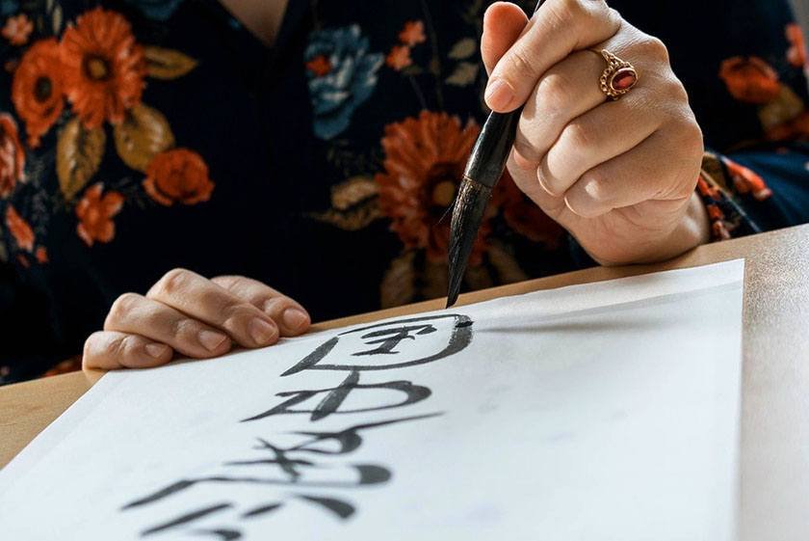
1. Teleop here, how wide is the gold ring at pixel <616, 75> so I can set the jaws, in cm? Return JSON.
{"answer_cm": 1.9}
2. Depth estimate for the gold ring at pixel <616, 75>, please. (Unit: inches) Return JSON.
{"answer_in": 21.5}
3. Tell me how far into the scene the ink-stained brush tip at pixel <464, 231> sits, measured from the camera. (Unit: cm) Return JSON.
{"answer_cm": 54.1}
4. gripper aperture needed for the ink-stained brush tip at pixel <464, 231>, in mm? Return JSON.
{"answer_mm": 11}
